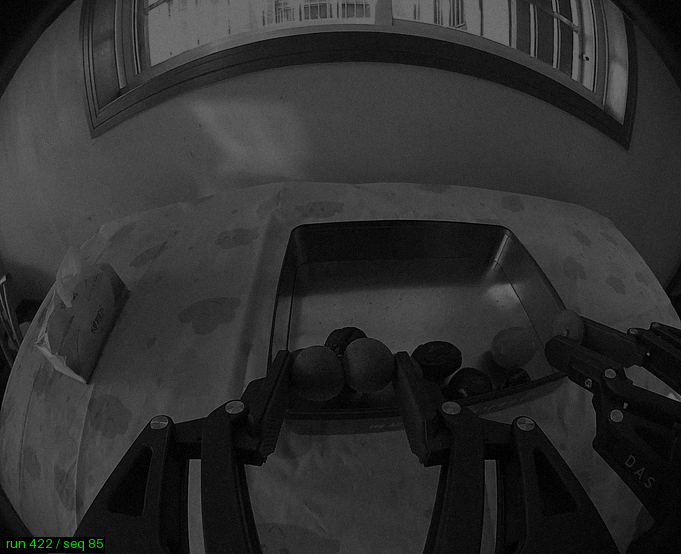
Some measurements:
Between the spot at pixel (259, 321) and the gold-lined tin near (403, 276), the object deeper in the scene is the gold-lined tin near (403, 276).
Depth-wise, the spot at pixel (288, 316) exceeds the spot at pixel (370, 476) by 0.082 m.
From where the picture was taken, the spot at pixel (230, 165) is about 0.500 m away.
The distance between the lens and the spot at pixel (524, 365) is 0.170 m.
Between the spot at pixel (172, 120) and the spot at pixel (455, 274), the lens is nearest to the spot at pixel (455, 274).
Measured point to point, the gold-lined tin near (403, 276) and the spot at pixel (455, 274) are 0.059 m apart.
